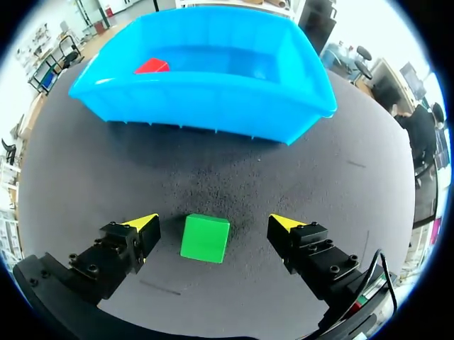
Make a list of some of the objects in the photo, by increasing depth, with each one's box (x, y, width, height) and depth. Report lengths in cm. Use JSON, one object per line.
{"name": "green cube", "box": [180, 214, 50, 50], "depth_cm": 9.0}
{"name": "red block", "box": [135, 58, 35, 16], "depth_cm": 12.7}
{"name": "blue plastic bin", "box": [70, 6, 267, 138], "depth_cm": 16.1}

